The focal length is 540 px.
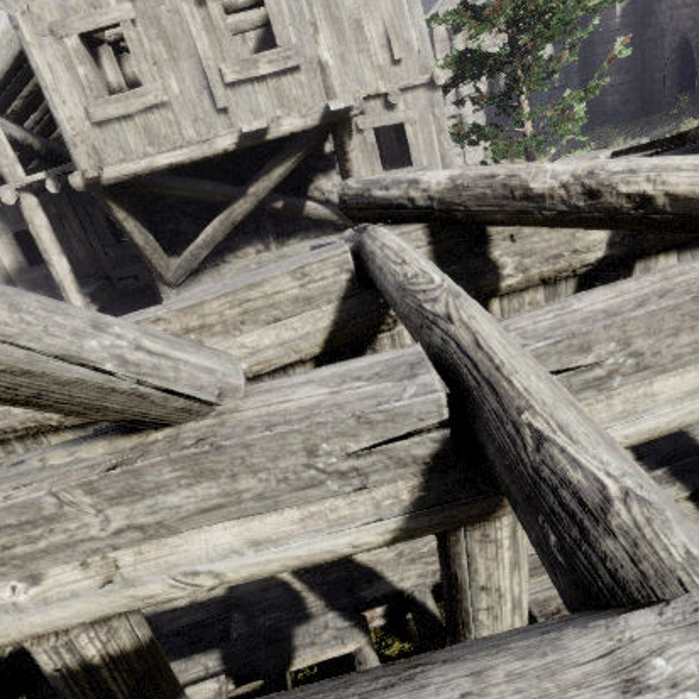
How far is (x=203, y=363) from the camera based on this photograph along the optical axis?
260cm

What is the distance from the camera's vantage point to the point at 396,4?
38.4 feet

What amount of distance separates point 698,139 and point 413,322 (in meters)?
3.58

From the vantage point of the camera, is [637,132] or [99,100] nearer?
[99,100]

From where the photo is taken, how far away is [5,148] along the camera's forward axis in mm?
11933

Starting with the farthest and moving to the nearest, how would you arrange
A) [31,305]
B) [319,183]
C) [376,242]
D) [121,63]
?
[121,63]
[319,183]
[376,242]
[31,305]

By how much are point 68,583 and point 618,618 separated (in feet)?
7.72

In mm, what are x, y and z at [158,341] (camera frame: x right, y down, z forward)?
(-853, -24, 2492)

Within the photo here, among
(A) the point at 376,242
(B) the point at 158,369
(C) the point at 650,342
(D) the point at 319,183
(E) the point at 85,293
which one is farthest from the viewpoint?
(E) the point at 85,293

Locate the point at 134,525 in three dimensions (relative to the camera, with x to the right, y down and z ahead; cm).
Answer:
(-97, 81, 244)

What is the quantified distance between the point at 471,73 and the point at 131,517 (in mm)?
13986

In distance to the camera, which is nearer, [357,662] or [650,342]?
[650,342]

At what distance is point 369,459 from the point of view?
2438mm

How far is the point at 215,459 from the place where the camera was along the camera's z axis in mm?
2374

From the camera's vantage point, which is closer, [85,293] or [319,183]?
[319,183]

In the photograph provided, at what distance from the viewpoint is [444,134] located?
1267 centimetres

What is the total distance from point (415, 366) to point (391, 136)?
1737cm

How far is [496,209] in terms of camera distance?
4161mm

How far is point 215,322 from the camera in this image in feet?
15.8

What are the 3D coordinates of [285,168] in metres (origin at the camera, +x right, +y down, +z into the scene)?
(-1.21, -3.43, 10.90)

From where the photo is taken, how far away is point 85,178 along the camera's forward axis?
9.81m

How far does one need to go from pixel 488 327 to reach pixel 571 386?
502mm

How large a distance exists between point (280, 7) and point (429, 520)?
9.59 m
